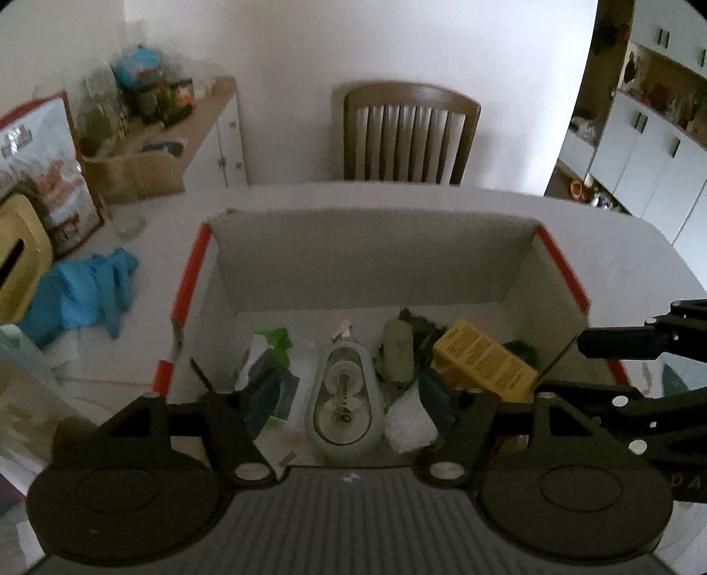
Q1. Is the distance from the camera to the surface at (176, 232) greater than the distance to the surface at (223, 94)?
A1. No

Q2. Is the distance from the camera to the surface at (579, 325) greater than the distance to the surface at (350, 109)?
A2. No

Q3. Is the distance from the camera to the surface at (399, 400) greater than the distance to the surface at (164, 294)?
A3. No

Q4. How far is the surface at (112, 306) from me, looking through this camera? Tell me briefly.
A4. Somewhere near 27.7 cm.

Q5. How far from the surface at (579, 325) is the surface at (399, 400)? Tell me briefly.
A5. 14.5 cm

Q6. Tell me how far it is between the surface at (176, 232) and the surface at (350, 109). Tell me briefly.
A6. Around 68.9 cm, point to point.

